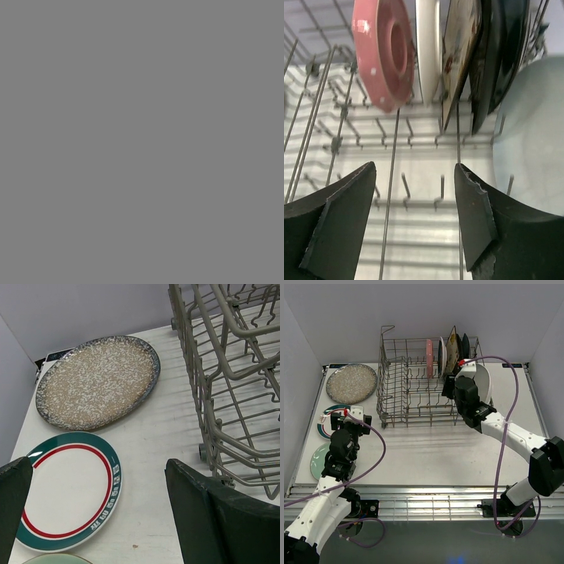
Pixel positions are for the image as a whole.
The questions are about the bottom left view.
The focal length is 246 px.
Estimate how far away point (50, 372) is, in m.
0.58
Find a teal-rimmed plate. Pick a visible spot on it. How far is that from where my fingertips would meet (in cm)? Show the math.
Where the fingertips would meet: at (97, 463), depth ≈ 14.9 cm
Teal-rimmed plate: at (70, 490), depth ≈ 38.9 cm
Forward = object depth - fingertip depth = 38.9 - 14.9 = 24.0 cm
Right of the fingertips ≈ -5.1 cm
Down from the fingertips ≈ 6.9 cm
Distance = √(forward² + right² + down²) = √(24.0² + (-5.1)² + 6.9²) = 25.5 cm
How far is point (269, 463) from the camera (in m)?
0.21
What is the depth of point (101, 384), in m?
0.52
